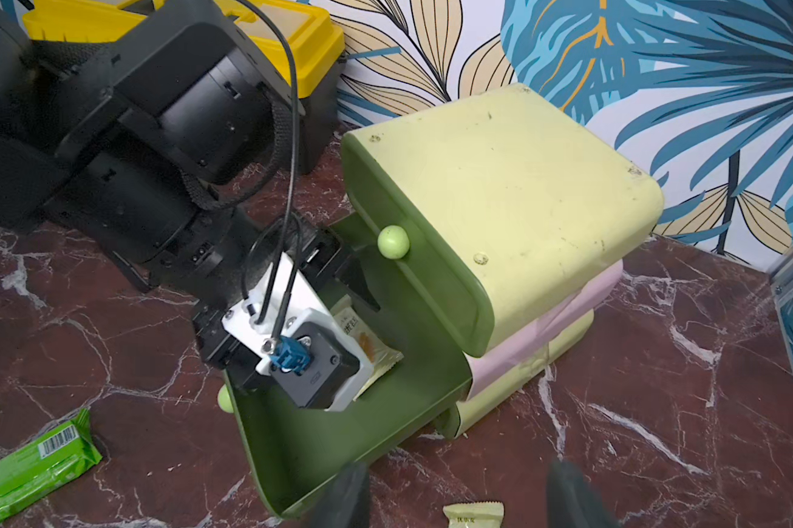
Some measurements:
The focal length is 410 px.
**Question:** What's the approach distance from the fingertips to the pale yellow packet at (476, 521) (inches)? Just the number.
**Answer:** 6.2

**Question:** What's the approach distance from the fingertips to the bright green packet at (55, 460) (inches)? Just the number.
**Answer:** 6.4

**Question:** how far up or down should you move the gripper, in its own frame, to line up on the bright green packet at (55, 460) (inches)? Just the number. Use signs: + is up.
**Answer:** -8.2

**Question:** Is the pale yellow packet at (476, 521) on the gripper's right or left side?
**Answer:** right

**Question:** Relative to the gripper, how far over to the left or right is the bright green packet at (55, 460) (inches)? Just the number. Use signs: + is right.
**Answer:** -13.0

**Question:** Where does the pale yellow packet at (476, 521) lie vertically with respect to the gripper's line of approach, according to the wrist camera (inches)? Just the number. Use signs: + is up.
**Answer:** -10.5

